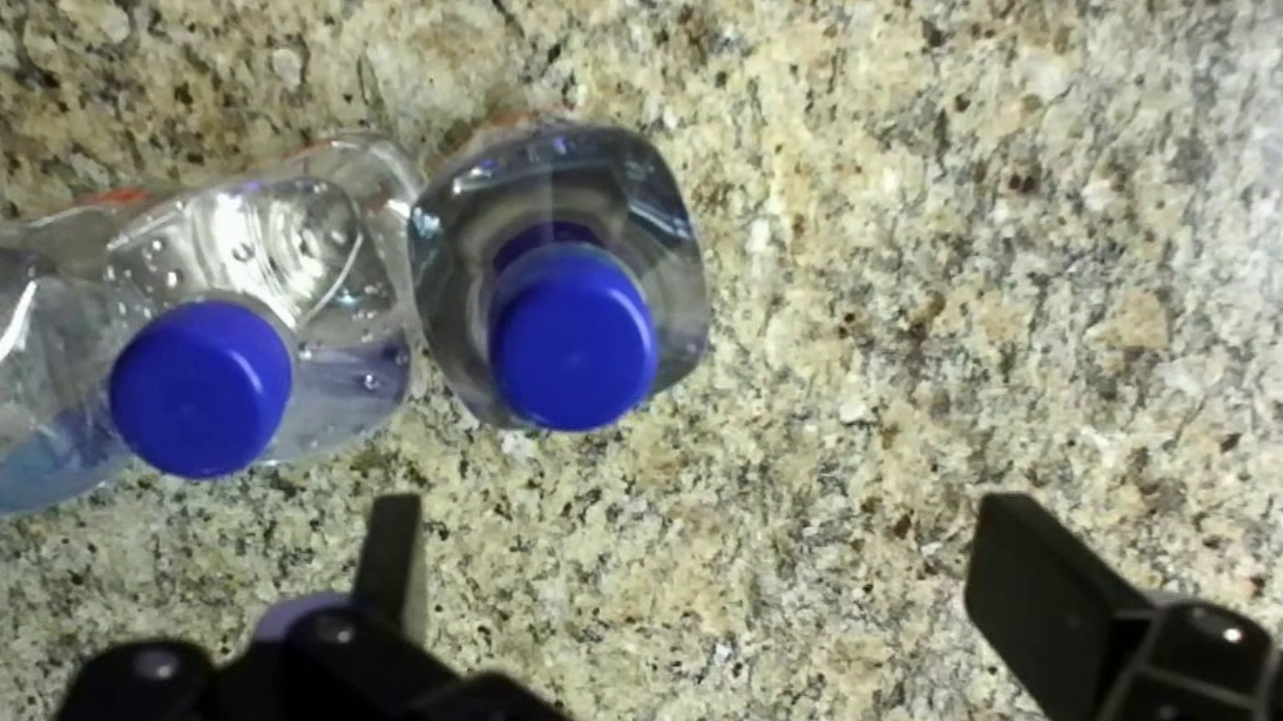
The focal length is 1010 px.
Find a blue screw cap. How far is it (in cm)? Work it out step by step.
Location: (201, 377)
Edge pixels: (145, 460), (261, 316)
Size in pixels = √((261 − 145)² + (460 − 316)²) = 185 px
Real size ≈ 3.3 cm
Depth = focal length × real size / size in pixels = 1010 × 3.3 / 185 = 18.0 cm
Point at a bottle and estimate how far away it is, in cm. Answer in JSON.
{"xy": [506, 306], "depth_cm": 17.3}
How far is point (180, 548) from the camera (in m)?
0.39
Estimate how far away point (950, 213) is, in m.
0.34
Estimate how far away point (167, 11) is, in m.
0.32
